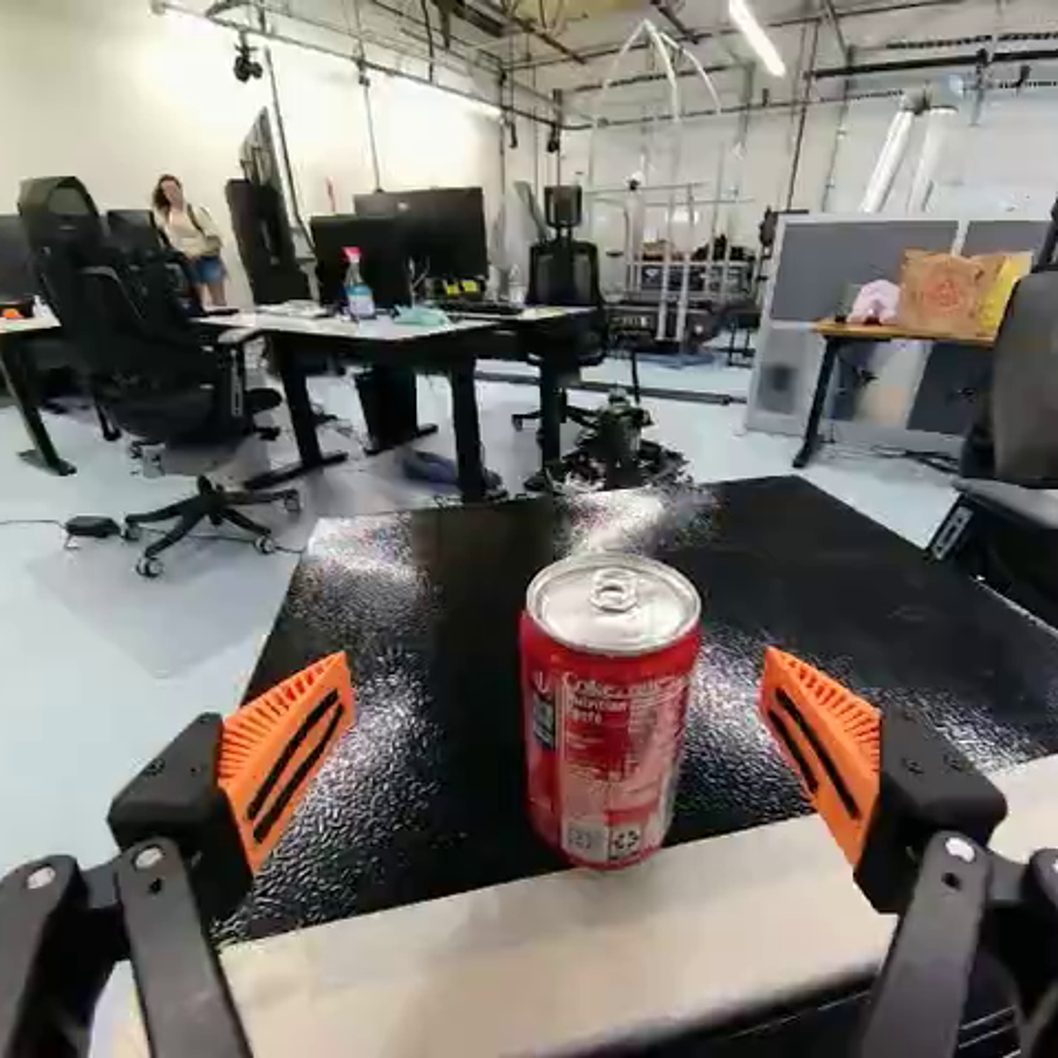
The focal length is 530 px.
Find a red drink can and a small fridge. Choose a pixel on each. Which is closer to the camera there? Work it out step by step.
Red drink can: pixel (609, 715), depth ≈ 15.2 cm
Small fridge: pixel (428, 594), depth ≈ 35.2 cm
Depths: 15.2 < 35.2
Answer: red drink can
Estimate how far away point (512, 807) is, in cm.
21.2
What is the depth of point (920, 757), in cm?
12.2
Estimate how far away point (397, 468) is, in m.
2.846
